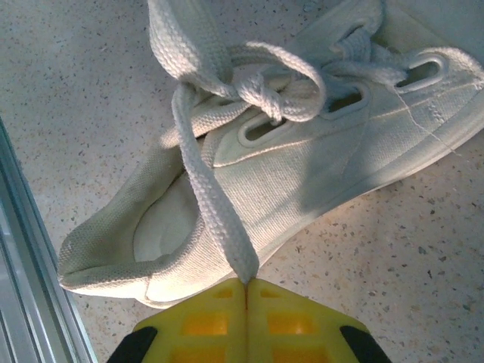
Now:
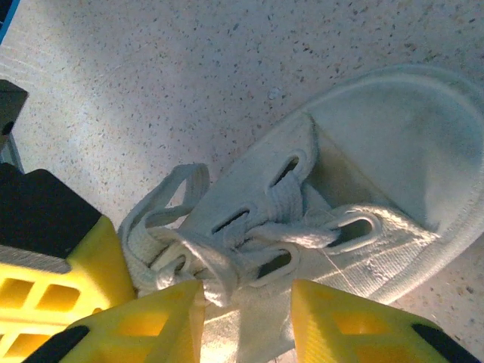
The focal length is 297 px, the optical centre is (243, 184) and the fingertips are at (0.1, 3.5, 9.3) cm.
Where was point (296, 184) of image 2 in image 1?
[366, 36]
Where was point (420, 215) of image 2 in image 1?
[482, 56]
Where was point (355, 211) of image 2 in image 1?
[426, 53]
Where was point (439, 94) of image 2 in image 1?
out of view
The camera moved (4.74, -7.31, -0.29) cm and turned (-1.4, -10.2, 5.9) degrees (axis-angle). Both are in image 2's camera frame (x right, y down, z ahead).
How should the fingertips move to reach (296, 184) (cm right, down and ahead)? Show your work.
In image 1: (366, 36)
Lens distortion: small
Without the rotation = (366, 36) rotated by (1.4, 10.2, -5.9) degrees = (417, -4)
Disparity in y = -4 - 184 = -188 px
Pixels from centre = -4 - 184 = -188 px
Depth = (focal length * move down - pixels from centre * move ahead) / disparity = (297 * (-7.31) - (-188) * (-0.29)) / (-188) = (-2171.07 - 54.52) / (-188) = -2225.59 / (-188) = 11.8 cm
Right of the camera = (x - centre x) * depth / focal length = (296 - 243) * 11.8 / 297 = 2.1 cm
Down from the camera = (y - centre y) * depth / focal length = (184 - 184) * 11.8 / 297 = 0.0 cm
Offset = (right, down, depth) - fingertips = (2.1, 0.0, 11.8) - (0.1, 3.5, 9.3) = (2.0, -3.5, 2.5) cm
Between the fingers? no
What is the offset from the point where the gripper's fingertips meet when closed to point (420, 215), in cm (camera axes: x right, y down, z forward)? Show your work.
In image 1: (482, 56)
Lens distortion: small
Without the rotation = (482, 56) rotated by (1.4, 10.2, -5.9) degrees = (570, -9)
Disparity in y = -9 - 215 = -224 px
Pixels from centre = -9 - 184 = -193 px
Depth = (focal length * move down - pixels from centre * move ahead) / disparity = (297 * (-7.31) - (-193) * (-0.29)) / (-224) = (-2171.07 - 55.97) / (-224) = -2227.04 / (-224) = 9.9 cm
Right of the camera = (x - centre x) * depth / focal length = (420 - 243) * 9.9 / 297 = 5.9 cm
Down from the camera = (y - centre y) * depth / focal length = (215 - 184) * 9.9 / 297 = 1.0 cm
Offset = (right, down, depth) - fingertips = (5.9, 1.0, 9.9) - (0.1, 3.5, 9.3) = (5.8, -2.5, 0.6) cm
Between the fingers? no
